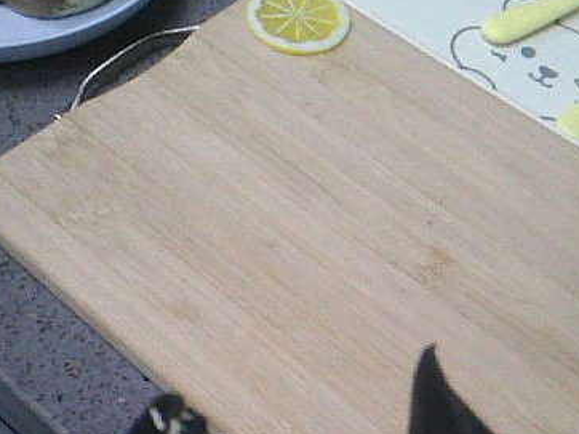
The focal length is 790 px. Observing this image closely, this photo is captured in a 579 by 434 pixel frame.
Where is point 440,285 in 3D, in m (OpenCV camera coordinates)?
(0.068, 0.031, 0.356)

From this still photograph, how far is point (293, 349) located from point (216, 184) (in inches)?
3.64

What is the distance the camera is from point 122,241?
35.2 centimetres

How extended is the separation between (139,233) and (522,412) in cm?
18.2

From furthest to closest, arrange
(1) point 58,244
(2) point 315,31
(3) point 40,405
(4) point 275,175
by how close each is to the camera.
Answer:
(2) point 315,31 → (4) point 275,175 → (1) point 58,244 → (3) point 40,405

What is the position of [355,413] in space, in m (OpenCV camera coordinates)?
(0.027, 0.079, 0.315)

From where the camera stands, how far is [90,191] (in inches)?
14.41

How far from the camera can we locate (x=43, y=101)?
41.7cm

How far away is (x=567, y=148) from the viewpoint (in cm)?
41.4

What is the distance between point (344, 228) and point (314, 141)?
0.054 metres

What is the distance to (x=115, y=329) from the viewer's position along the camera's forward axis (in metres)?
0.328

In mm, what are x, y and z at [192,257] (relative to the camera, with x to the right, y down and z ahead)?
(-43, 18, 351)

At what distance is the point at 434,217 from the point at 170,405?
0.940ft

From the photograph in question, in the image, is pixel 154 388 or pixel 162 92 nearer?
pixel 154 388

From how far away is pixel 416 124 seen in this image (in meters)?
0.413

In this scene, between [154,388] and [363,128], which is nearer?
[154,388]

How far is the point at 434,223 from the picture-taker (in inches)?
14.81

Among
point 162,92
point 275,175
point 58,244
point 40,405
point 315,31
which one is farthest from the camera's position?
point 315,31

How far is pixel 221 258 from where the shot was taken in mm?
351

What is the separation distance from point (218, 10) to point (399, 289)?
0.714 ft

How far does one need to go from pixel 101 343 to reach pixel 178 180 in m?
0.085

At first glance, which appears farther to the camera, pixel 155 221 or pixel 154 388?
pixel 155 221

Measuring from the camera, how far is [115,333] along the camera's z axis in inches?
12.91
